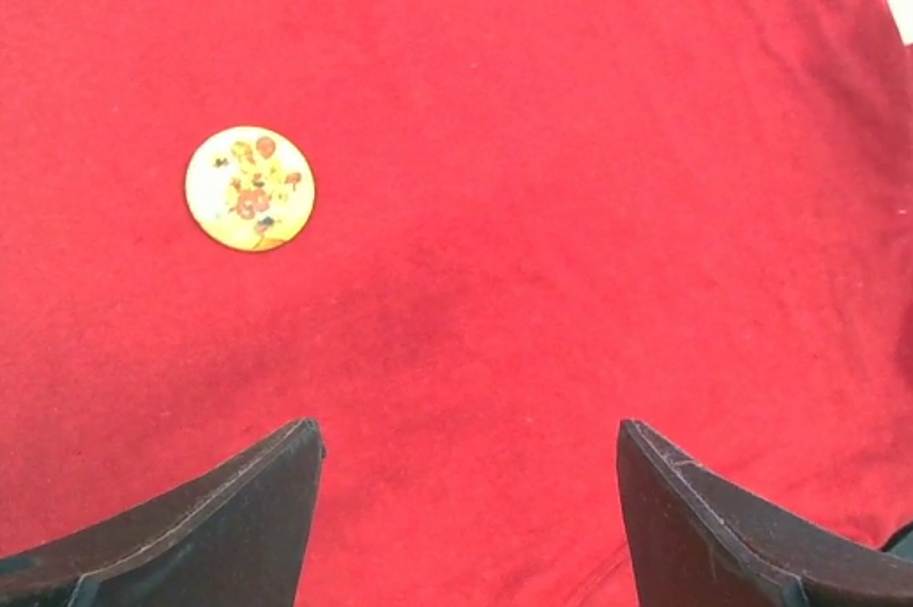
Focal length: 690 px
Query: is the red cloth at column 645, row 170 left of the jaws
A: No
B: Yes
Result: A
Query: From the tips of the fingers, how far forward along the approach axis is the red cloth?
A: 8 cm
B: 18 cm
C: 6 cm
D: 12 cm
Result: B
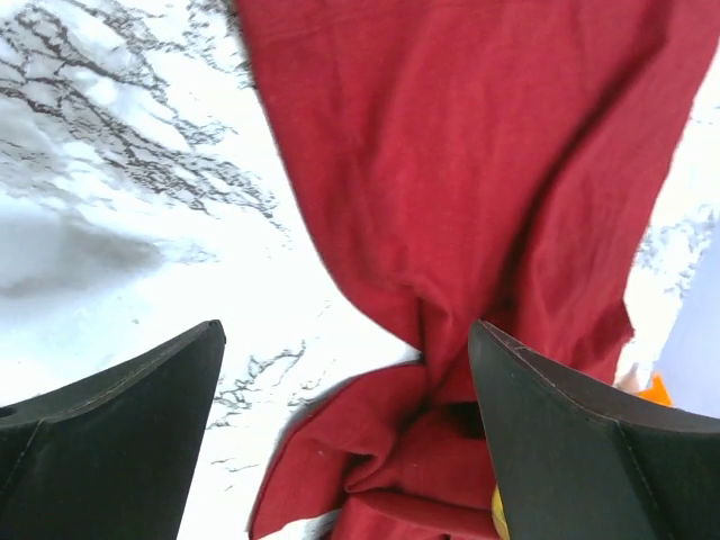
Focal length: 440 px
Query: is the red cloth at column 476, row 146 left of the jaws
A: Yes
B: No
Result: B
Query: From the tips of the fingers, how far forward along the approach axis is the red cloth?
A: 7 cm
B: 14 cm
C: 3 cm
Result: B
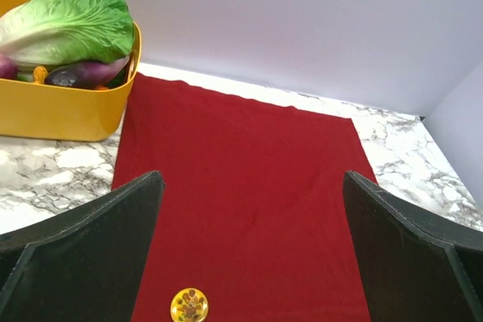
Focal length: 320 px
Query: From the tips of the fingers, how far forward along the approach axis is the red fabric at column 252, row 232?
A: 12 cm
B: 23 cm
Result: A
